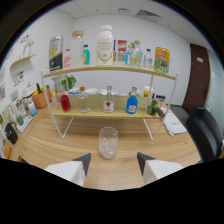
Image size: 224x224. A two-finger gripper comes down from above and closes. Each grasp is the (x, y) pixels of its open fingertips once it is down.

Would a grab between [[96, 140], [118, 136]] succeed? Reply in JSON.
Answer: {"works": true}

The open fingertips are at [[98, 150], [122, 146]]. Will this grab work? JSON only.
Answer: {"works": false, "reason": "slips"}

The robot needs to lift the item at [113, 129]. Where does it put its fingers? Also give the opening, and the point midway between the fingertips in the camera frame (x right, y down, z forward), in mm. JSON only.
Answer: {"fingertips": [[96, 139], [120, 139]], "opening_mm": 83, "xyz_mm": [-13, 91, 288]}

